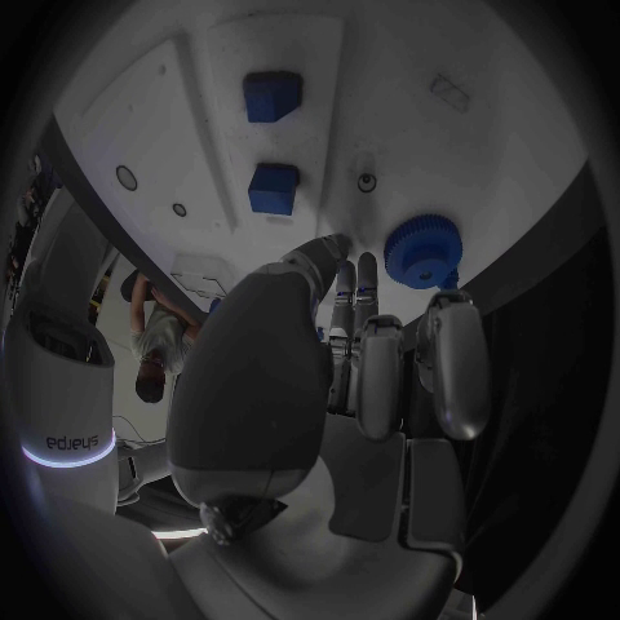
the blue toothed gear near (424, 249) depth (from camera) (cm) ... 10.2
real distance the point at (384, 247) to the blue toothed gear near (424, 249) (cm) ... 3.2
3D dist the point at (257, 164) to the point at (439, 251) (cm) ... 12.1
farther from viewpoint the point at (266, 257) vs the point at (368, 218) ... point at (266, 257)
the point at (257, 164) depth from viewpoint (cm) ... 7.7
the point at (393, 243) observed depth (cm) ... 11.2
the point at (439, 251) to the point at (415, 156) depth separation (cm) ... 3.2
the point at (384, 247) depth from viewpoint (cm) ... 12.7
